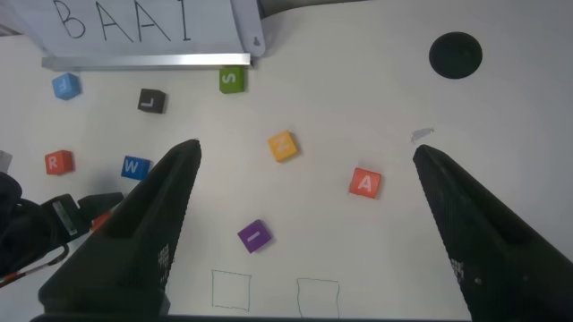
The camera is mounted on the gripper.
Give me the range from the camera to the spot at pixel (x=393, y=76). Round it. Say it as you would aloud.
thirty-six centimetres
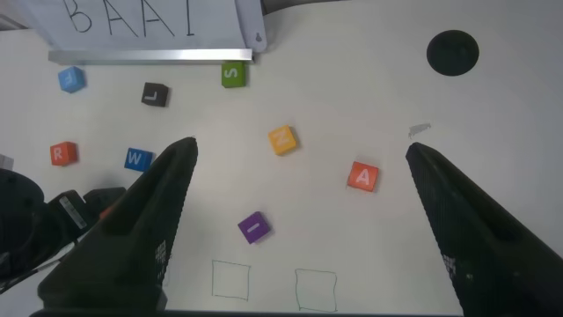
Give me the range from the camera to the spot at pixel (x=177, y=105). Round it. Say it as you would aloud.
forty-one centimetres
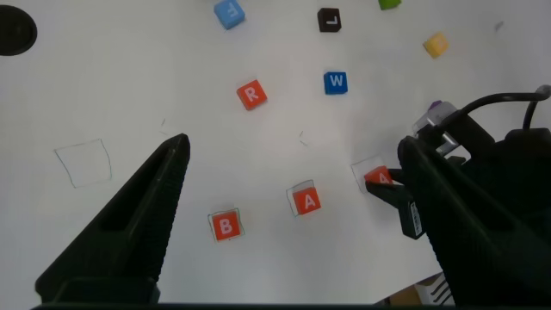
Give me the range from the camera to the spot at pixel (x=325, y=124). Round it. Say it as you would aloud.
forty-one centimetres
